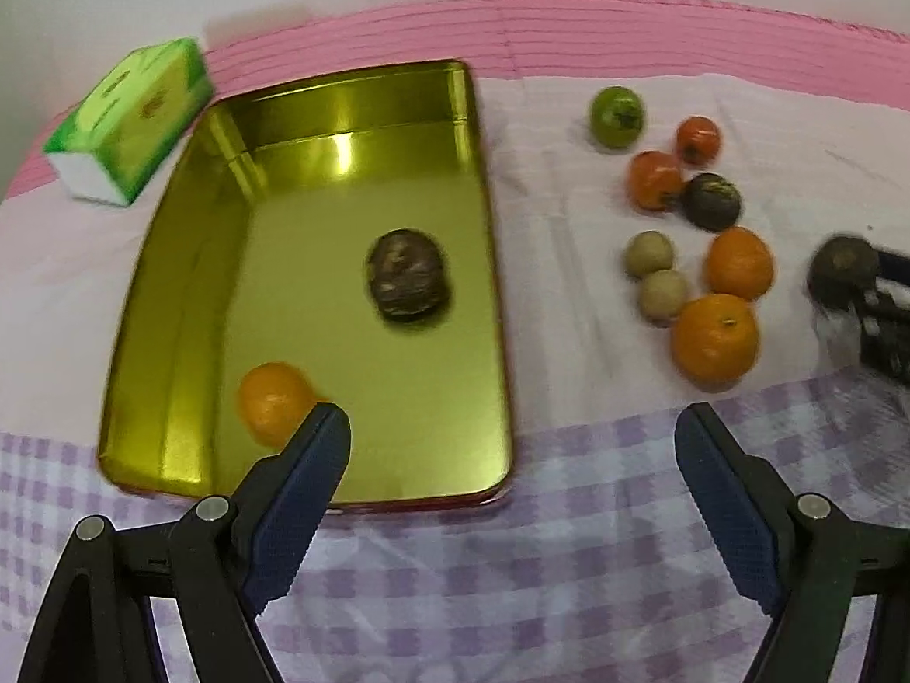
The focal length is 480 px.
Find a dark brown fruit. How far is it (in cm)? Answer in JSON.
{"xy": [405, 265], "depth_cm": 21.1}
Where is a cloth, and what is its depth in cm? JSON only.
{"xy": [574, 619], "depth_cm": 15.2}
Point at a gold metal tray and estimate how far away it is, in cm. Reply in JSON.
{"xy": [284, 184], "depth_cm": 27.4}
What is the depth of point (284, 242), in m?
0.250
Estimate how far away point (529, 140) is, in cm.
29.4
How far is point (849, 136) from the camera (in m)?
0.318
